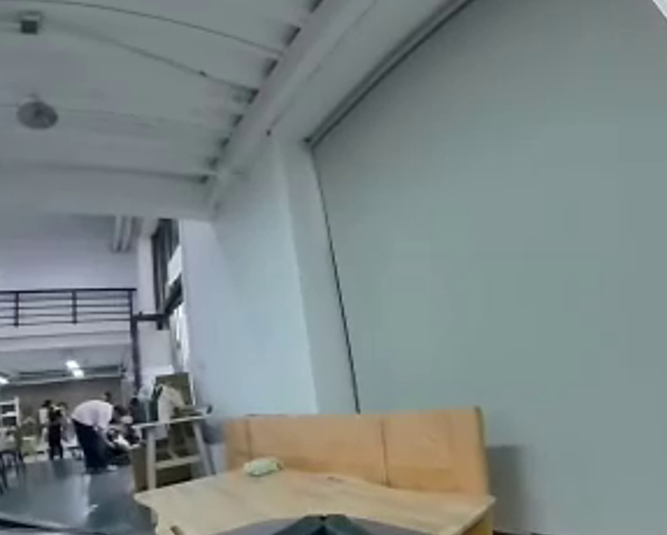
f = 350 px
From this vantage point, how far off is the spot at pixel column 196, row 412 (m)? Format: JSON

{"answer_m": 2.38}

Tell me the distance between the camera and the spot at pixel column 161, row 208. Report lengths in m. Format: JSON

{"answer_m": 2.60}

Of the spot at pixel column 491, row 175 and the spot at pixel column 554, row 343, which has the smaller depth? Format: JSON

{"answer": "spot at pixel column 554, row 343"}

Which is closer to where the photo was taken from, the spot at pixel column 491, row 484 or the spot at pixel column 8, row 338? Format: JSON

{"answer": "spot at pixel column 491, row 484"}

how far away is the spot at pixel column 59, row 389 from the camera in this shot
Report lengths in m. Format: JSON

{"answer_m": 4.90}

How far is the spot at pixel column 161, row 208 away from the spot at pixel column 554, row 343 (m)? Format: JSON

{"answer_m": 2.68}

